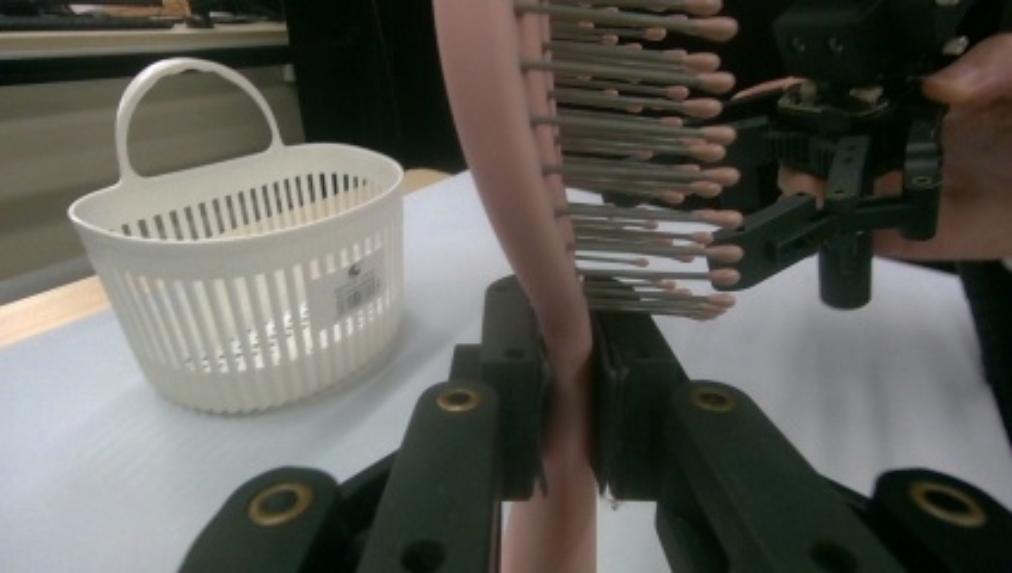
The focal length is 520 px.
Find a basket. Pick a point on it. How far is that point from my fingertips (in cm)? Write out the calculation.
Where the fingertips would meet: at (551, 321), depth ~ 11.4 cm
Basket: at (244, 247), depth ~ 21.4 cm
Ahead = object depth - fingertip depth = 21.4 - 11.4 = 10.0 cm
Right of the fingertips ~ -11.9 cm
Down from the fingertips ~ -2.4 cm
Distance = sqrt(ahead**2 + right**2 + down**2) = sqrt(10.0**2 + (-11.9)**2 + (-2.4)**2) = 15.7 cm
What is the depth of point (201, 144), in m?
1.395
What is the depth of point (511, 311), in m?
0.090
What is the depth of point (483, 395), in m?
0.072
